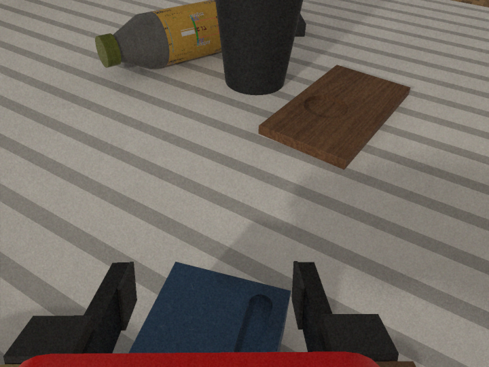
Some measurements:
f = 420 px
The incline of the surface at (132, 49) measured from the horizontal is 79°.
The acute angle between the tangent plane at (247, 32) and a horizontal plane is 84°.
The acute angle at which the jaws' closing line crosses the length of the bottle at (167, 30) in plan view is 35°.
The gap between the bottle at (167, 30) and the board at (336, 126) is 10.4 cm.
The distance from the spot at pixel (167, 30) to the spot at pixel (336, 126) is 19.1 cm.
